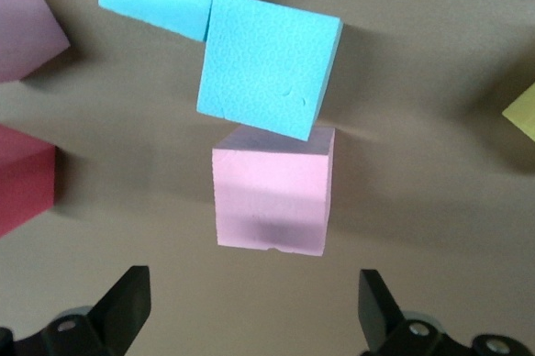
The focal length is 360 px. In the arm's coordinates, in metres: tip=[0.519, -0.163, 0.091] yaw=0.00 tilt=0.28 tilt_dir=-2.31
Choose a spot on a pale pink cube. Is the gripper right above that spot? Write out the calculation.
Pale pink cube: pixel (273, 201)
Spot straight below the gripper: (272, 243)
Error right in the image ≈ 0.002 m
Error up in the image ≈ 0.026 m
Image right, in the arm's axes = (cos(yaw), sin(yaw)) = (cos(0.00), sin(0.00)) = (1.000, 0.000)
Image up, in the arm's axes = (-sin(yaw), cos(yaw)) = (0.000, 1.000)
Move = error right * image right + error up * image up = 0.002 * (1.000, 0.000) + 0.026 * (0.000, 1.000) = (0.002, 0.026) m
New position = tip + move = (0.519, -0.163) + (0.002, 0.026) = (0.521, -0.137) m
Length of the move = sqrt(0.002^2 + 0.026^2) = 0.026 m
Lined up (within 0.02 m)? 0.026 >= 0.02, so no
